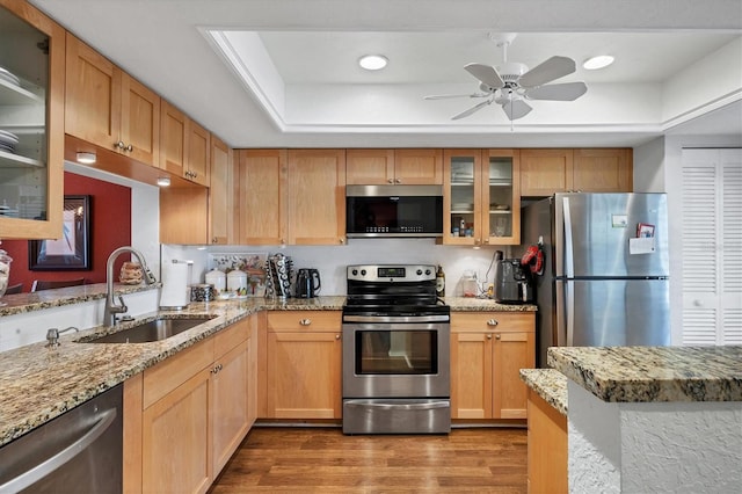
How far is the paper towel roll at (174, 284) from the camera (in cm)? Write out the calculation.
Opposite edges: (178, 260), (174, 309)
Actual span ≈ 32.5 cm
Span in the image = √((178 − 174)² + (309 − 260)²) = 49 px
Focal length ≈ 390 px
Distance = focal length × actual span / span in the image = 390 × 32.5 / 49 = 258.7 cm
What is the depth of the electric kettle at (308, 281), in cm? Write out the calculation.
Opposite edges: (308, 268), (308, 298)
Actual span ≈ 25.3 cm
Span in the image = 298 − 268 = 30 px
Distance = focal length × actual span / span in the image = 390 × 25.3 / 30 = 328.9 cm
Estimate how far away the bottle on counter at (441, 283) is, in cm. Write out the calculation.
Opposite edges: (440, 265), (440, 297)
Actual span ≈ 27.7 cm
Span in the image = 297 − 265 = 32 px
Distance = focal length × actual span / span in the image = 390 × 27.7 / 32 = 337.6 cm
